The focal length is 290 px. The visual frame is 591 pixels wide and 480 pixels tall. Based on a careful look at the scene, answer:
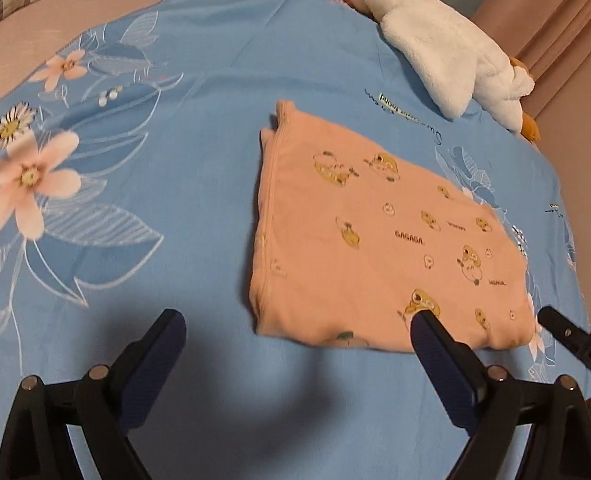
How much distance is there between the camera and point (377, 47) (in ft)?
1.446

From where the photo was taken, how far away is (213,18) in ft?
1.105

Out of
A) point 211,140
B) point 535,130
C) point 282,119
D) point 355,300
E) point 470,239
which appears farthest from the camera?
point 535,130

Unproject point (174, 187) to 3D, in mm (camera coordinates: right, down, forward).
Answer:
(-90, -39, 197)

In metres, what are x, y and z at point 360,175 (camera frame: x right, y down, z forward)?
(0.063, -0.063, 0.270)

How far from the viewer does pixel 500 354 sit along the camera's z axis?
24.5 centimetres

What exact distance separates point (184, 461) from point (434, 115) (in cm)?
62.2

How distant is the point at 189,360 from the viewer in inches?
5.70

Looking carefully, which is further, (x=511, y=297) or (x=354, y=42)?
(x=354, y=42)

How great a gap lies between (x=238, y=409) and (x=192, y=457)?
0.136 feet

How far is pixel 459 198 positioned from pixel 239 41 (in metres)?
0.387

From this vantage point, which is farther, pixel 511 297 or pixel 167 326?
pixel 511 297

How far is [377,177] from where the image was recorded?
283mm

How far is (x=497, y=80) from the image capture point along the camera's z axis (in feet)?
1.520

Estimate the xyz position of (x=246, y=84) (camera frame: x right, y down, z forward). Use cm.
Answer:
(-5.5, -17.0, 27.9)

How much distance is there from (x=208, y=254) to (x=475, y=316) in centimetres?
25.1

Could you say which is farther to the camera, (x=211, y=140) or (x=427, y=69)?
(x=427, y=69)

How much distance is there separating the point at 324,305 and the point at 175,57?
33.0cm

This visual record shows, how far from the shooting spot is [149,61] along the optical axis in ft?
0.849

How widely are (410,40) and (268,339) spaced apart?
0.560m

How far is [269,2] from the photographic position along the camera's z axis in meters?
0.377

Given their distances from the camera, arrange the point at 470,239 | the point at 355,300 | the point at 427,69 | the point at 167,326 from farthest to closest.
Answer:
1. the point at 427,69
2. the point at 470,239
3. the point at 355,300
4. the point at 167,326

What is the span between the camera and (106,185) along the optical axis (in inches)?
6.82
